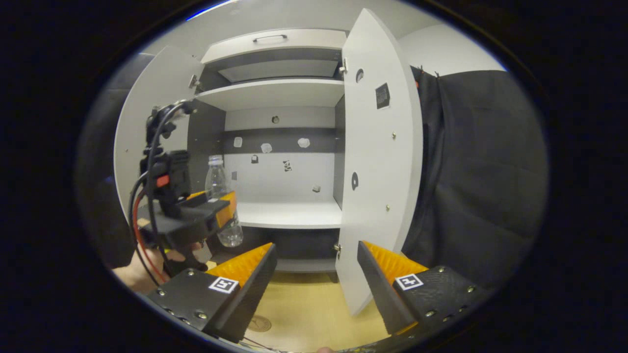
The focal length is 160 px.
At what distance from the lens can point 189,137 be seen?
1.191 ft

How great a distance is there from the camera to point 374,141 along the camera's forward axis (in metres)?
0.23

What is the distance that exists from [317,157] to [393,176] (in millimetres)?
501

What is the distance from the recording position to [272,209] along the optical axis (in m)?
0.51

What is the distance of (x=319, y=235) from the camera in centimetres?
70.9

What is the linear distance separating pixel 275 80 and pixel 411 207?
47.8 cm

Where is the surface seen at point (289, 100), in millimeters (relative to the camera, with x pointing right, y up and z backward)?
(-98, 354, -535)

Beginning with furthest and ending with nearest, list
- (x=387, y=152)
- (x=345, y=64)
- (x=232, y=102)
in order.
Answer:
(x=232, y=102)
(x=345, y=64)
(x=387, y=152)

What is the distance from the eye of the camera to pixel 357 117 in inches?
11.63

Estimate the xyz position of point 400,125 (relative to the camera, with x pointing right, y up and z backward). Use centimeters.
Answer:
(9.9, 7.3, -15.2)

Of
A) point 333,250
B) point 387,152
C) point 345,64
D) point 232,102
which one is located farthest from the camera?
point 333,250

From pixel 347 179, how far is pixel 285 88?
1.224 feet

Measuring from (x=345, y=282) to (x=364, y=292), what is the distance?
0.507 feet

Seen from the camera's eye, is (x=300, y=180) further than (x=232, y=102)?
Yes

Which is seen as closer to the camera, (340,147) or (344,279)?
(344,279)

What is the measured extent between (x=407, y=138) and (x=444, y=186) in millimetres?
962

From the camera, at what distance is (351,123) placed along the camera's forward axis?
339mm

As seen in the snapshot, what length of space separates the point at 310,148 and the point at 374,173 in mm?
452

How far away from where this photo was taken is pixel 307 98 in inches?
20.14

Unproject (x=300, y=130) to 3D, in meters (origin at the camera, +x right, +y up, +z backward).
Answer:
(-0.056, 0.242, -0.631)

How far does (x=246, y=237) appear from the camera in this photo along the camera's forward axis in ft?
2.13

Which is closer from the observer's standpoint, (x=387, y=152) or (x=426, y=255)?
(x=387, y=152)

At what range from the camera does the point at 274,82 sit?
36.4 cm
